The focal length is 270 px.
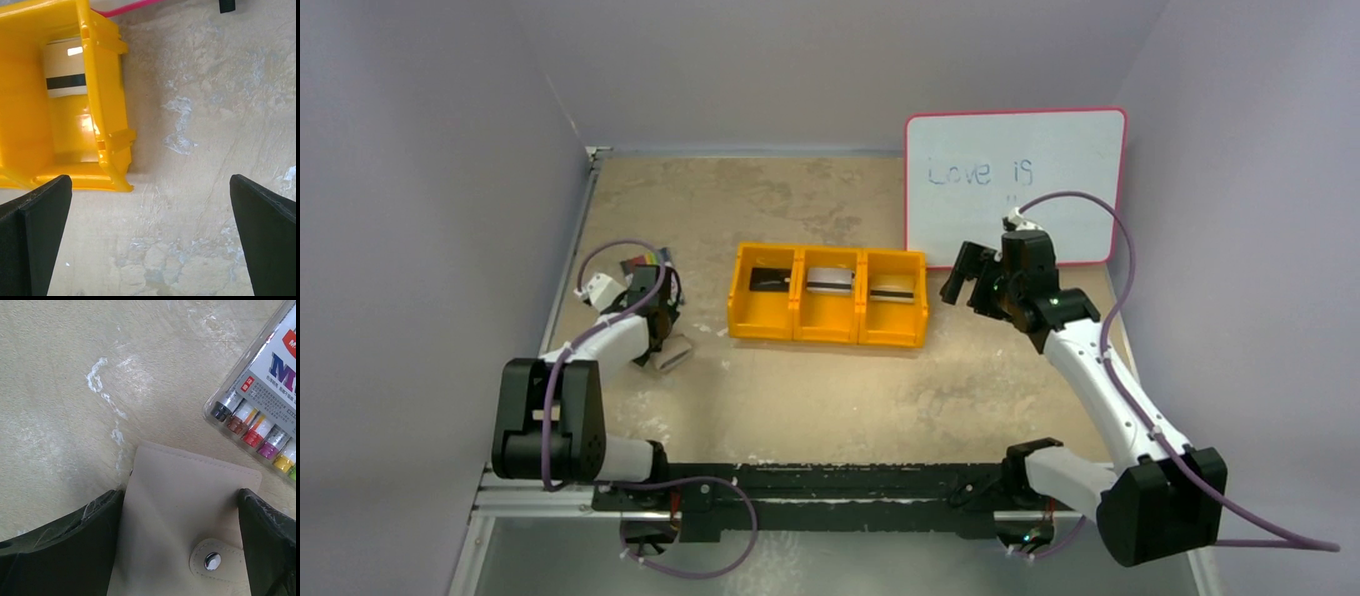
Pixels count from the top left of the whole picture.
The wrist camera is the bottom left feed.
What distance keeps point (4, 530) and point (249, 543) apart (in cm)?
13.3

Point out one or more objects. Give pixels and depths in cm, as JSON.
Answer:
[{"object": "holder", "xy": [181, 510], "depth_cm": 13.7}]

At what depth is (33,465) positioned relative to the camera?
0.156 meters

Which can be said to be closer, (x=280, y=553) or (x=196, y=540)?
(x=280, y=553)

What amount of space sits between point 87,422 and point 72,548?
7.9cm

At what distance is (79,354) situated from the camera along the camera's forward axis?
5.78 inches

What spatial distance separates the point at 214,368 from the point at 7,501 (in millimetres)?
135

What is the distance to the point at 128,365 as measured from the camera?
0.146 m

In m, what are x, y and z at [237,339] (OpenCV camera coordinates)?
(0.050, -0.060, 0.141)

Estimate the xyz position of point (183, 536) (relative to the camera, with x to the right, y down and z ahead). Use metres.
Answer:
(0.019, 0.047, 0.138)

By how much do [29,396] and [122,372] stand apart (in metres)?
0.050

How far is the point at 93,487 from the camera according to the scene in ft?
0.513

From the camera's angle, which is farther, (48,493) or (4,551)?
(48,493)

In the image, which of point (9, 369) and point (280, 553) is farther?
point (9, 369)

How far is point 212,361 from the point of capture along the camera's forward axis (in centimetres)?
14.4

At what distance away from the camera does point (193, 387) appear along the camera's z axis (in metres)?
0.146

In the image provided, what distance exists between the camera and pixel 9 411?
6.00 inches

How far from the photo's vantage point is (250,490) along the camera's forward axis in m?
0.136
